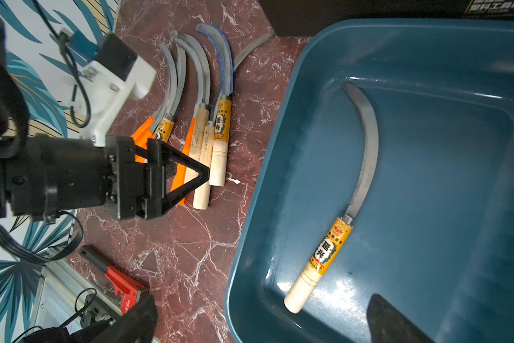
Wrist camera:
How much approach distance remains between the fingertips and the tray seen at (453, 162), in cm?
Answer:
15.3 cm
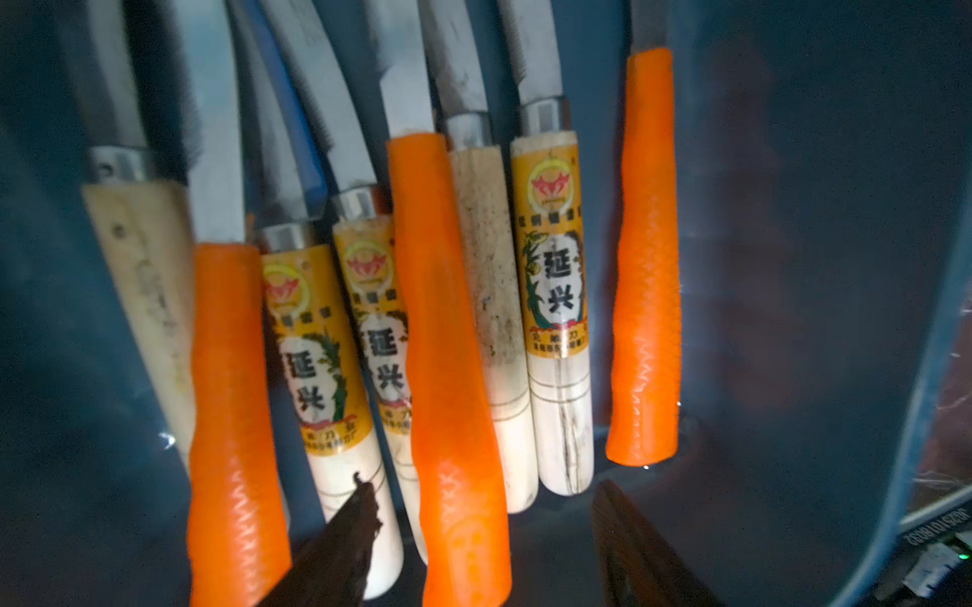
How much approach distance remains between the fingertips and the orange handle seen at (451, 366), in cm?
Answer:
1.4 cm
